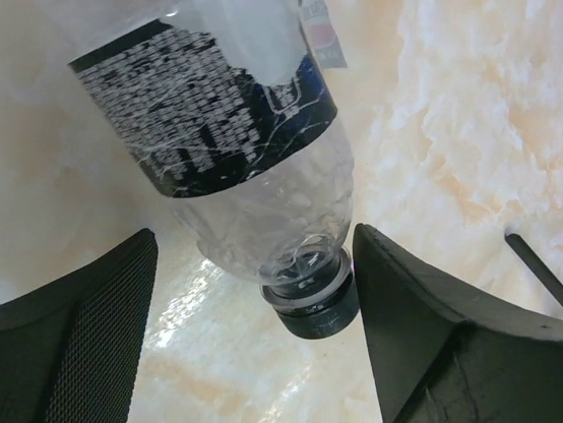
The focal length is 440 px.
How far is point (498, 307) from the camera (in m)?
0.084
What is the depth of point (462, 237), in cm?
22.2
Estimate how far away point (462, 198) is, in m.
0.216
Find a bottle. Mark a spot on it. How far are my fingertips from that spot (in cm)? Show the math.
Where the fingertips would meet: at (256, 236), depth ~ 14.9 cm
Bottle: at (172, 5), depth ~ 9.0 cm
Ahead = object depth - fingertip depth = 9.0 - 14.9 = -5.9 cm
Right of the fingertips ~ -1.7 cm
Down from the fingertips ~ -5.5 cm
Straight-line distance = sqrt(ahead**2 + right**2 + down**2) = sqrt((-5.9)**2 + (-1.7)**2 + (-5.5)**2) = 8.2 cm
